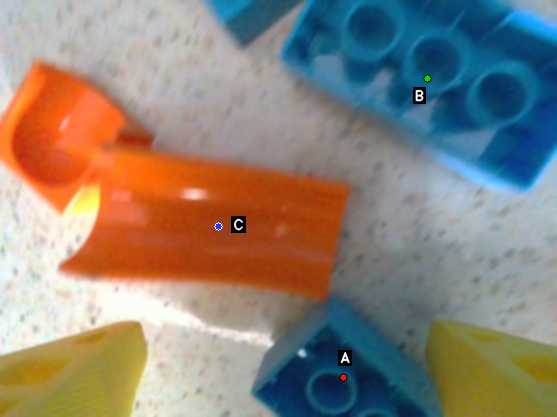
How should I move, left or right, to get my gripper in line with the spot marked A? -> Right
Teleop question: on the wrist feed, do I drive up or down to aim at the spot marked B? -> Up
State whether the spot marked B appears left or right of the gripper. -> Right
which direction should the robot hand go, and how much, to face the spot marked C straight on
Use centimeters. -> Left: 1.8 cm and up: 2.9 cm
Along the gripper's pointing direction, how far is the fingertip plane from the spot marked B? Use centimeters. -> Around 1.5 cm
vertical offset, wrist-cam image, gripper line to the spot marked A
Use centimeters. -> Down: 0.8 cm
